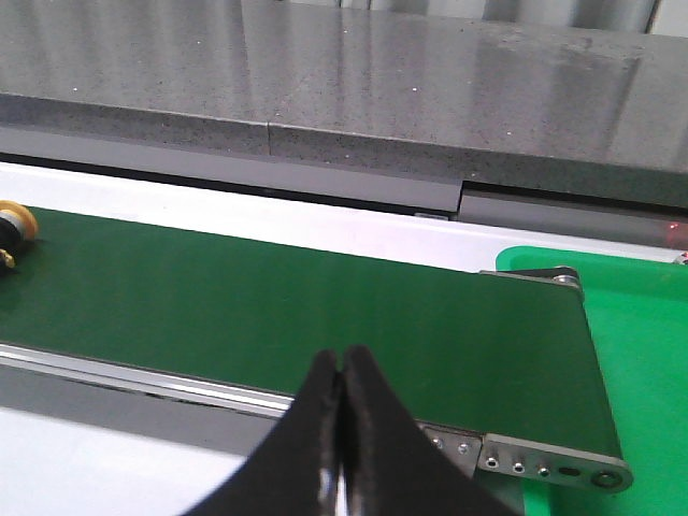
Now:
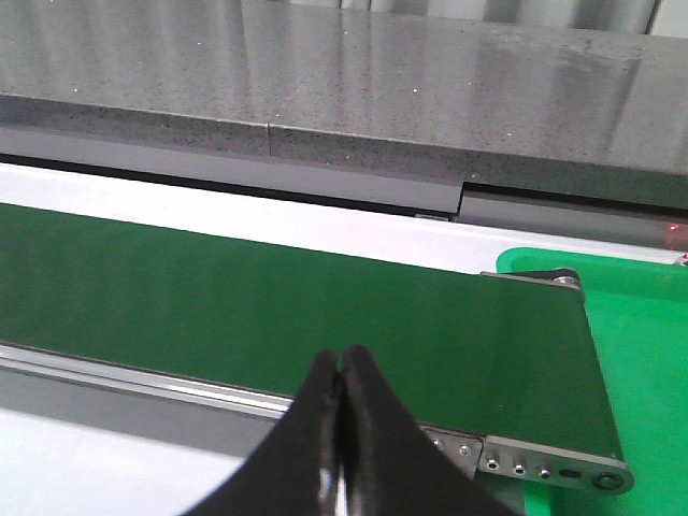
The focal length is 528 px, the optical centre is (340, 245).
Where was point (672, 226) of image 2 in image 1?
[671, 224]
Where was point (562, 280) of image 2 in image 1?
[562, 278]
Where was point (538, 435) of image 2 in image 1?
[537, 434]
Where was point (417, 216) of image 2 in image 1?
[417, 215]
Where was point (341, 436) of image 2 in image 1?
on the gripper
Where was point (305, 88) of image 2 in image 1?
[305, 87]
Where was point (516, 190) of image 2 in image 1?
[516, 189]
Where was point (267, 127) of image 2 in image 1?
[266, 126]
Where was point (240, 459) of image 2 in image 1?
[242, 459]
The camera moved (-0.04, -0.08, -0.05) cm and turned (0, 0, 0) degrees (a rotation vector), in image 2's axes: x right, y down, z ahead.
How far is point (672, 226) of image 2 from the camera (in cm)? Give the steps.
In image 1: (671, 224)
Lens distortion: small
Without the rotation = (671, 224) rotated by (0, 0, 0) degrees = (671, 224)
Parallax in y = 224 - 226 = -2 px, too small to triangulate
Estimated depth ~ 57.7 cm
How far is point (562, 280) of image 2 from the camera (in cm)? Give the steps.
In image 1: (562, 278)
Lens distortion: small
Without the rotation = (562, 278) rotated by (0, 0, 0) degrees = (562, 278)
Parallax in y = 278 - 280 = -2 px, too small to triangulate
Estimated depth ~ 42.2 cm
